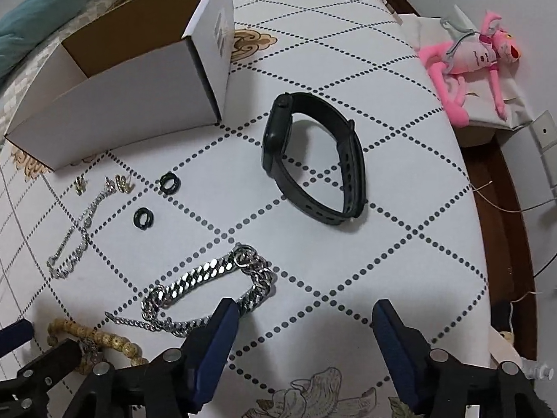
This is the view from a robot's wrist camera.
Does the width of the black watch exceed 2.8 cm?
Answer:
Yes
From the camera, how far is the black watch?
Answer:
12.0 cm
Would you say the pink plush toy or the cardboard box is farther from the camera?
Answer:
The pink plush toy
